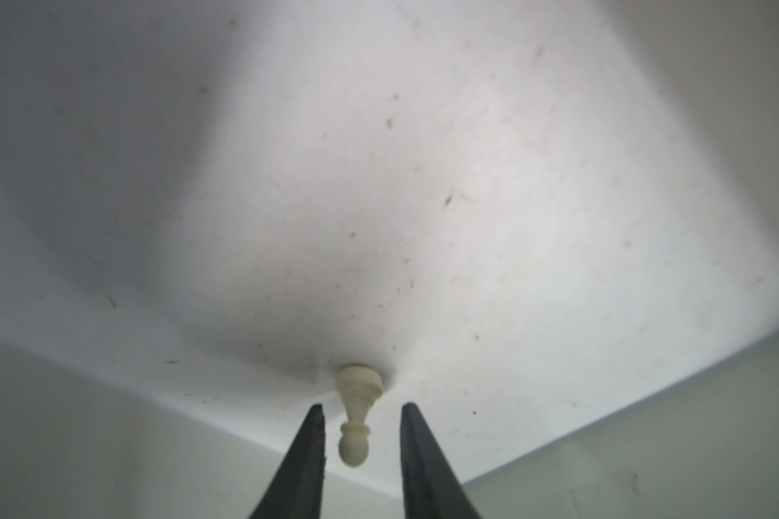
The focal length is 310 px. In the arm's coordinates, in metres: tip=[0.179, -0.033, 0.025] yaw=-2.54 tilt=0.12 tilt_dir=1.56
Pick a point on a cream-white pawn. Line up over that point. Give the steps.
Cream-white pawn: pixel (359, 380)
Going straight down, the gripper lands at: (358, 424)
Offset right in the picture ≈ 0.001 m
Offset up in the picture ≈ 0.008 m
Picture right, in the arm's axes = (cos(yaw), sin(yaw)) = (cos(-2.54), sin(-2.54)) = (-0.824, -0.566)
Picture up, in the arm's axes = (-sin(yaw), cos(yaw)) = (0.566, -0.824)
Move = offset right × picture right + offset up × picture up = 0.001 × (-0.824, -0.566) + 0.008 × (0.566, -0.824) = (0.004, -0.007) m
Goal = tip + move = (0.179, -0.033) + (0.004, -0.007) = (0.183, -0.040) m
Distance to move = √(0.004² + (-0.007)²) = 0.008 m
Lined up before moving (within 0.02 m)? 0.008 < 0.02, so yes
